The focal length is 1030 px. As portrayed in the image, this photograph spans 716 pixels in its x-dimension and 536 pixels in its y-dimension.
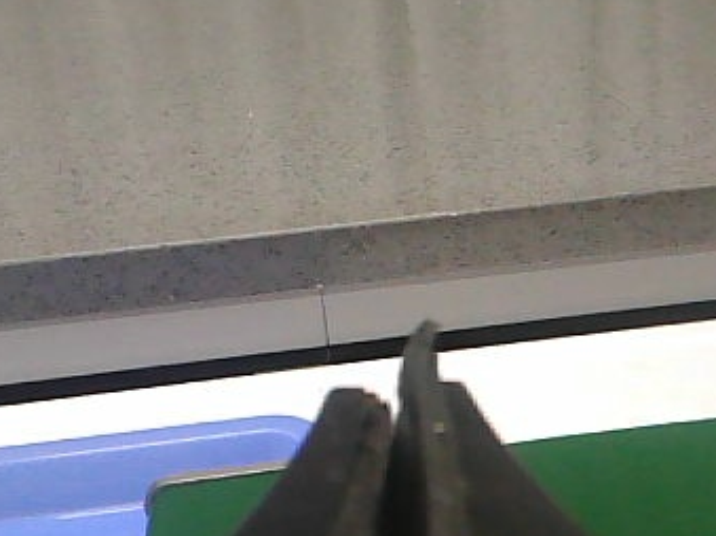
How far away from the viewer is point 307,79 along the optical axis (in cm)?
82.2

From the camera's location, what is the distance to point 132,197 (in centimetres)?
65.0

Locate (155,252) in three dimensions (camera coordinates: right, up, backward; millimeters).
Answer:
(-115, 9, -591)

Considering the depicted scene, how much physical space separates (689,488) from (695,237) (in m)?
0.229

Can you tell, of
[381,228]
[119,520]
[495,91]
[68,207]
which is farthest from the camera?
[495,91]

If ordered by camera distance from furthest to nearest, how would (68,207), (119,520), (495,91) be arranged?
(495,91) > (68,207) > (119,520)

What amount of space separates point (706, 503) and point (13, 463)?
0.333 meters

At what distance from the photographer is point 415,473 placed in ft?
0.334

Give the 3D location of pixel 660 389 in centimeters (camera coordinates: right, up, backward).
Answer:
(17.2, -6.9, -59.1)

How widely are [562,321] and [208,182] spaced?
0.240 m

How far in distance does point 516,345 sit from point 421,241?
9.8 cm

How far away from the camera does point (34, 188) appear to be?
0.672 m

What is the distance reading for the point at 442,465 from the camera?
0.097m

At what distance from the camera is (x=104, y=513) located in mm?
539

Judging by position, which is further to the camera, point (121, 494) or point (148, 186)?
point (148, 186)

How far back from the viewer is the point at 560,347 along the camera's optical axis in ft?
2.085

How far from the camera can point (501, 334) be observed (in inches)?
25.30

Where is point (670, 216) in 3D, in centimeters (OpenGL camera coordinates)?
(18.3, 3.0, -60.1)

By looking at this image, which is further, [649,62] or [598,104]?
[649,62]

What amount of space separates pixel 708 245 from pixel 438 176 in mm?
168

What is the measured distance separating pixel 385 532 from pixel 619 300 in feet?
1.820

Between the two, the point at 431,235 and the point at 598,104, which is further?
the point at 598,104

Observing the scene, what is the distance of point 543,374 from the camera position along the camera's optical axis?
61.4cm
